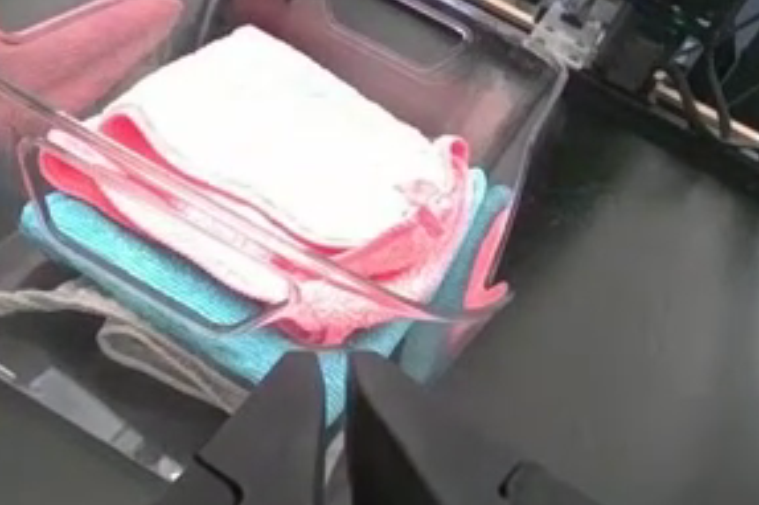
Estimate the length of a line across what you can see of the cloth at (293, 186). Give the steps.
True size ~ 13.7 cm
Edges: (133, 86), (441, 278)
Size in the image = sqrt((441 - 133)**2 + (278 - 86)**2) = 363 px
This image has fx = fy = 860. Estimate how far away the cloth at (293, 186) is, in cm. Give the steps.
Distance = focal length * true size / size in the image = 860 * 13.7 / 363 = 32.5 cm
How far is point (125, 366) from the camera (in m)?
0.303
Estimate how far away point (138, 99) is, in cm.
32.6
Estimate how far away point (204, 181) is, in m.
0.303
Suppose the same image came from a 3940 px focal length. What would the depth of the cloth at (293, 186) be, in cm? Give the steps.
Distance = focal length * true size / size in the image = 3940 * 13.7 / 363 = 148.7 cm
